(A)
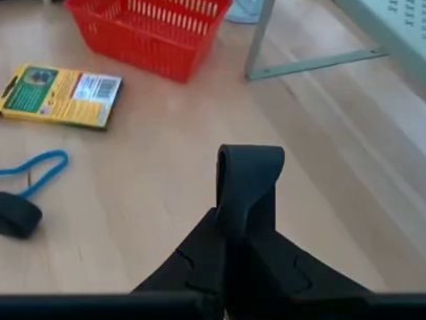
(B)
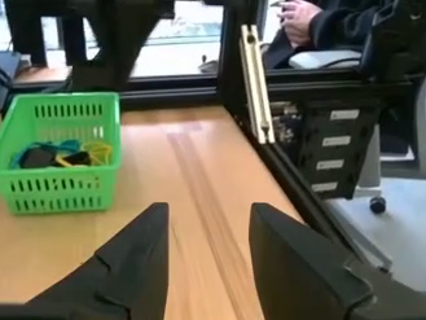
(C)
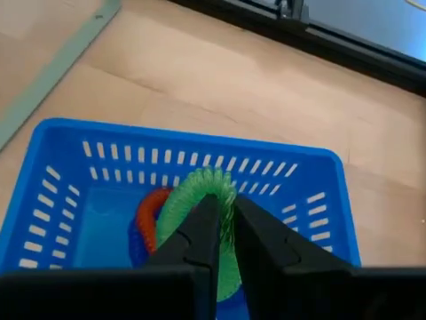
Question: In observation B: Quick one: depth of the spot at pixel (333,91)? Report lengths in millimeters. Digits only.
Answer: 618

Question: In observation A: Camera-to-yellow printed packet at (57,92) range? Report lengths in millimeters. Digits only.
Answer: 326

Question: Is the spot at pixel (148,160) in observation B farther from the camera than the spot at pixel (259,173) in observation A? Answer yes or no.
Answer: Yes

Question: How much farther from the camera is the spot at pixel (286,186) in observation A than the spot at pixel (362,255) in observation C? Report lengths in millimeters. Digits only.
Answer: 118

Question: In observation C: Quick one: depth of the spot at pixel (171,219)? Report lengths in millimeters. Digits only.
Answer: 109

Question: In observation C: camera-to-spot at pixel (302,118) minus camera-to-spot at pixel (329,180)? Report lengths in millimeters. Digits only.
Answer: 81

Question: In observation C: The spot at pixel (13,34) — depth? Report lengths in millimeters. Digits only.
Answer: 213

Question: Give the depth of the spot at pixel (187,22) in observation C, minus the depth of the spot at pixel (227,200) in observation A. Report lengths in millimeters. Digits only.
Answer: 163

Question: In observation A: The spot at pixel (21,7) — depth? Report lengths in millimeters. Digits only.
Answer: 414

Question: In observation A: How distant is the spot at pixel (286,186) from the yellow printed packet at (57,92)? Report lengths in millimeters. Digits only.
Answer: 238

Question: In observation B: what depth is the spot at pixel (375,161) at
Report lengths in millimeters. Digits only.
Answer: 1130

